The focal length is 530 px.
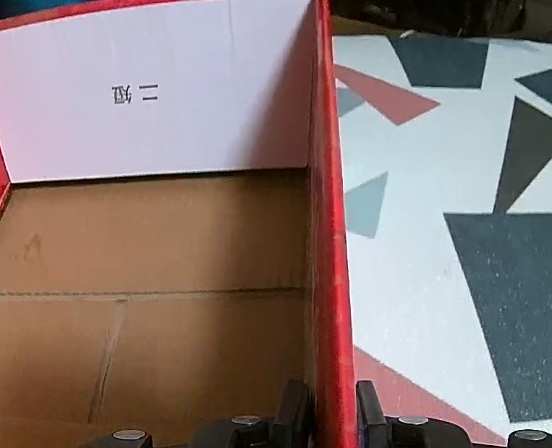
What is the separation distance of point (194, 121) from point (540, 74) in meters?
0.35

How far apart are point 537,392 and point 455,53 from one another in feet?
1.24

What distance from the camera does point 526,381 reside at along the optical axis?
0.785 feet

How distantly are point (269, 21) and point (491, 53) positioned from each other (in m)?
0.32

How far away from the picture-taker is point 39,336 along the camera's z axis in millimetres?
271

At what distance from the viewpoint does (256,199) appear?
13.17 inches

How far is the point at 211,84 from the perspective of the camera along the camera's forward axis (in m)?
0.31

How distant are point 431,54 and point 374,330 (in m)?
0.34

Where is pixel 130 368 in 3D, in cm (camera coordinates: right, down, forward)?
(-7.3, 6.9, 25.5)

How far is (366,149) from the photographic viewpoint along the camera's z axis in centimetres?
38.7

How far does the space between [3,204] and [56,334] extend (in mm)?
126

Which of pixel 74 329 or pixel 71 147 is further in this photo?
pixel 71 147

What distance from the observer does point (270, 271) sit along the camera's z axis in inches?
11.54

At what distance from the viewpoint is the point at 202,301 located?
28.2cm

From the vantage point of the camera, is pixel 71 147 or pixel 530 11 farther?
pixel 530 11

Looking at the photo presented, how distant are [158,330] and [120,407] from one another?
4.6 centimetres

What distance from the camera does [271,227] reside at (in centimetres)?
31.6

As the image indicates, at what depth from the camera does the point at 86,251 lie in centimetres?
31.5

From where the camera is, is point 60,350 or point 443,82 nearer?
point 60,350

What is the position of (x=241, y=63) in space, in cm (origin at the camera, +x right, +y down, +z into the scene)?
(-2.0, -9.1, 30.1)

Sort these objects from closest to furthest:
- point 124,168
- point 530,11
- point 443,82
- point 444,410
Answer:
point 444,410, point 124,168, point 443,82, point 530,11

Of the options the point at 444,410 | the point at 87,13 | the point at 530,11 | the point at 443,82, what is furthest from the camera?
the point at 530,11

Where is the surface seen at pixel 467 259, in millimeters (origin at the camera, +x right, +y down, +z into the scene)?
(111, 20, 303)
